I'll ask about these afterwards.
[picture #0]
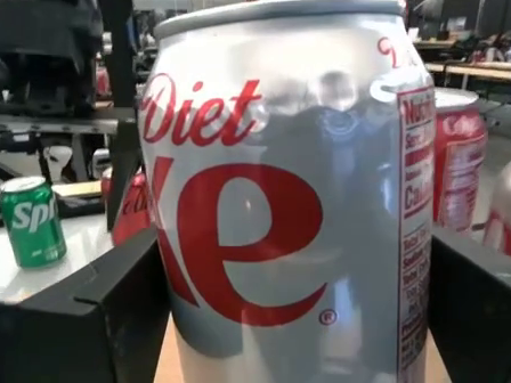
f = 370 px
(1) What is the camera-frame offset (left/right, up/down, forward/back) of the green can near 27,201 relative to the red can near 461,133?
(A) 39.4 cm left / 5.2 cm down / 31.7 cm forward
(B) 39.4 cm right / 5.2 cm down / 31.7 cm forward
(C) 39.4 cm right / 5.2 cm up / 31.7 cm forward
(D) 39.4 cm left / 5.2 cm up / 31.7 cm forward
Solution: (A)
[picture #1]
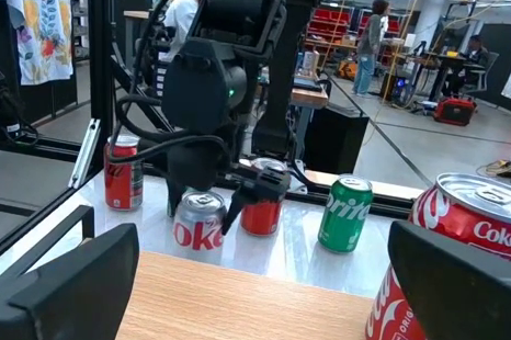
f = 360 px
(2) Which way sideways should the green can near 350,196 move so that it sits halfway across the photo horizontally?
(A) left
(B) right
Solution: (A)
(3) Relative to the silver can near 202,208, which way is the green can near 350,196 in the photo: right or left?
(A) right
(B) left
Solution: (A)
